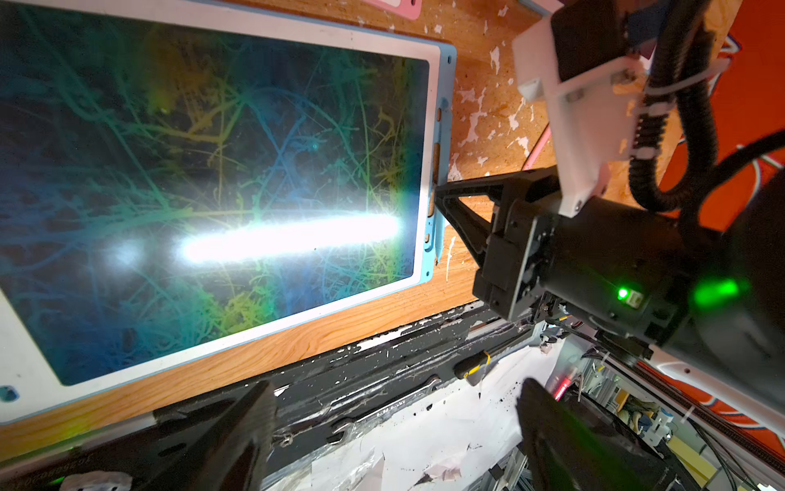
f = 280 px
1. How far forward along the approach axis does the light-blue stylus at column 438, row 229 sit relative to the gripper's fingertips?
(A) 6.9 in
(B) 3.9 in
(A)
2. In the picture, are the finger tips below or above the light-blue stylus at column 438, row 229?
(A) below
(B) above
(A)
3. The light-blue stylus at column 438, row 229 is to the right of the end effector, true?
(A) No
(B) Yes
(B)
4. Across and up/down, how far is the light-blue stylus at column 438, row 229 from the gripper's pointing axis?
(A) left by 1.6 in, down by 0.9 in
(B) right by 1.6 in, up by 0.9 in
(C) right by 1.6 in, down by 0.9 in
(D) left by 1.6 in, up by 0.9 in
(C)
